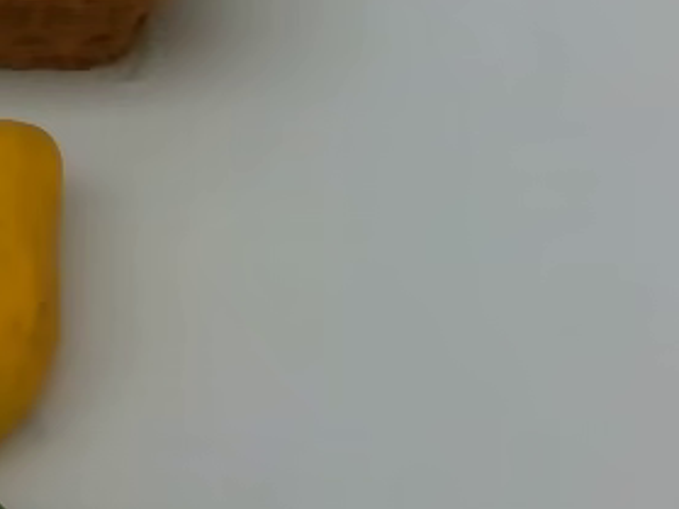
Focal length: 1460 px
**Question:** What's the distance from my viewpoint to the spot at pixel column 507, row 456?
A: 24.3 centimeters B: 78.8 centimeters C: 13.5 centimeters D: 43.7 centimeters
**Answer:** D

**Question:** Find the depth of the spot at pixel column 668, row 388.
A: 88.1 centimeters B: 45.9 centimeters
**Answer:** B

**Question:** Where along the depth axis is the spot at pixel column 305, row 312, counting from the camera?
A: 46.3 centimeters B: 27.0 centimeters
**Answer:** A

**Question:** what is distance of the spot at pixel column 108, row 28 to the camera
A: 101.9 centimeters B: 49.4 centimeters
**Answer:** B

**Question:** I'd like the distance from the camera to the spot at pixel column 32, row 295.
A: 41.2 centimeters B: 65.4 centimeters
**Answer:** A

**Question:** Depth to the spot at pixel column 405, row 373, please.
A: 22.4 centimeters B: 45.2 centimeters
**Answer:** B

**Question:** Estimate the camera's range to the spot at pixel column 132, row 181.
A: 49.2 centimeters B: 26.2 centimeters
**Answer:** A

